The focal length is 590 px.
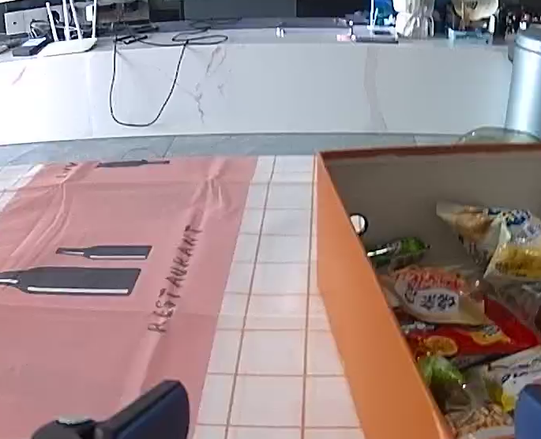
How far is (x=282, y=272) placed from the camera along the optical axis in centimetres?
52.9

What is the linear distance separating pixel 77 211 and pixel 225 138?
1317 mm

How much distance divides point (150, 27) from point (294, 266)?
5.741ft

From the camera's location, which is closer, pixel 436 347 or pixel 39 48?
pixel 436 347

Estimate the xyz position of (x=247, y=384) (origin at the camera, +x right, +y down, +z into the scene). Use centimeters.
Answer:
(-1.8, 11.6, 40.8)

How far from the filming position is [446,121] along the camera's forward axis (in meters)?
1.913

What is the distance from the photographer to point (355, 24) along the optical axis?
2.011 metres

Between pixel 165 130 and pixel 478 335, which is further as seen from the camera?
pixel 165 130

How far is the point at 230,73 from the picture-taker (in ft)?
6.173

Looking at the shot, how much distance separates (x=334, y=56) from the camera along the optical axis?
183.9cm

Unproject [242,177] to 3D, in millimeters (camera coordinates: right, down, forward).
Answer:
(-33, -50, 702)

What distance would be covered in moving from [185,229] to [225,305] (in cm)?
13.8

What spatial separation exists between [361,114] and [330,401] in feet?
5.319

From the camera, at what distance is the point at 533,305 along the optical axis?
1.394 ft

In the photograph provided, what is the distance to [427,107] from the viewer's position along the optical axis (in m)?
1.895

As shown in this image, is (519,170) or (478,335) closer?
(478,335)

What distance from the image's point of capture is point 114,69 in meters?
1.881

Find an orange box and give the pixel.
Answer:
(363, 304)
